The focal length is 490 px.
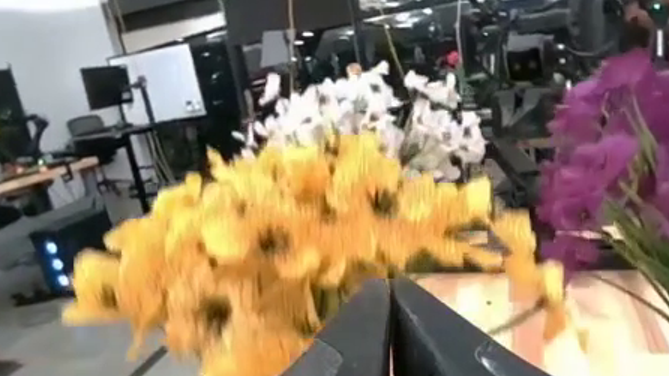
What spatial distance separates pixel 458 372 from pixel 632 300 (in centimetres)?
68.4

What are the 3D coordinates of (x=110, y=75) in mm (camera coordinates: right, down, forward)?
(-1812, -905, 3998)

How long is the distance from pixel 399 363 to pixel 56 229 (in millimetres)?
3701

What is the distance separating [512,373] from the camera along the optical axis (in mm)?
62

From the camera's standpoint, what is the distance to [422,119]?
1.475 ft

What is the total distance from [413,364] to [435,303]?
1.4cm

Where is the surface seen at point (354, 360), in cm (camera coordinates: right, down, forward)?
(0.3, 2.4, 6.6)

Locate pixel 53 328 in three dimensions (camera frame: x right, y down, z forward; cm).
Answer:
(-174.9, 87.8, 297.7)

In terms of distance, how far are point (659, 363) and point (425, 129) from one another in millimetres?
358

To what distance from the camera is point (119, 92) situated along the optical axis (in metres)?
4.058

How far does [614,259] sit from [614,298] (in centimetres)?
9.2

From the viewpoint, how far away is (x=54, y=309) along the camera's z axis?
3268mm

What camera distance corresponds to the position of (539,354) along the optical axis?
54.5 cm

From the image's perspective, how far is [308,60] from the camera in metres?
4.524

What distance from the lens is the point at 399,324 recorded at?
0.281ft

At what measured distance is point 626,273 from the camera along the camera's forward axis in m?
0.691

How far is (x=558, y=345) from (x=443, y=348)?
0.572m

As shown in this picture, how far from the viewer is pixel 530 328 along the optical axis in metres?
0.599
